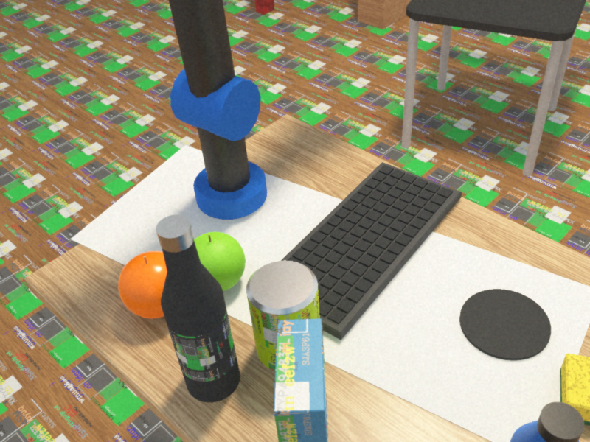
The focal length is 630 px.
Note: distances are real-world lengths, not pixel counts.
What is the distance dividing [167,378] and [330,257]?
0.811 ft

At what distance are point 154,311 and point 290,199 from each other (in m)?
0.278

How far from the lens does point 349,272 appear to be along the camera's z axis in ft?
2.566

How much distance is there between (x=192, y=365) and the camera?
0.636 metres

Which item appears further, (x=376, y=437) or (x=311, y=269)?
(x=311, y=269)

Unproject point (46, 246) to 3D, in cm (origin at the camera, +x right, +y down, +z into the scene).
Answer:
(-70.3, 7.2, 179.1)

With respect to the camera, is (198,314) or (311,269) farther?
(311,269)

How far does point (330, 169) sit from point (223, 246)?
0.275 metres

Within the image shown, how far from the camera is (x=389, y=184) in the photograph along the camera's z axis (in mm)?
905

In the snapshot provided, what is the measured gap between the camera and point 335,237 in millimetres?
830

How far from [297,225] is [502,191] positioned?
1.140 metres

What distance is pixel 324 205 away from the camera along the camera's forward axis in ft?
2.965

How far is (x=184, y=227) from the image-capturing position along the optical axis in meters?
0.545

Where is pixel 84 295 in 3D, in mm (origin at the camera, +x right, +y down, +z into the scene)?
(-268, 95, 806)

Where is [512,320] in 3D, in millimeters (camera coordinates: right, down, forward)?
(250, 115, 729)

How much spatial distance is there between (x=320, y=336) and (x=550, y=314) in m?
0.344

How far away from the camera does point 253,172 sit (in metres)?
0.915

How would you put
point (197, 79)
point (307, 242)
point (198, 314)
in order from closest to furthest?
point (198, 314) → point (197, 79) → point (307, 242)

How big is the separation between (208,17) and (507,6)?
123.9 centimetres

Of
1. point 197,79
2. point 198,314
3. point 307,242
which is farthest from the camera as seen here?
point 307,242

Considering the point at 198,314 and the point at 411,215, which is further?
the point at 411,215

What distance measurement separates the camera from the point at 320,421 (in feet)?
1.612

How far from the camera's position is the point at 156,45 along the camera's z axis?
267.2 cm
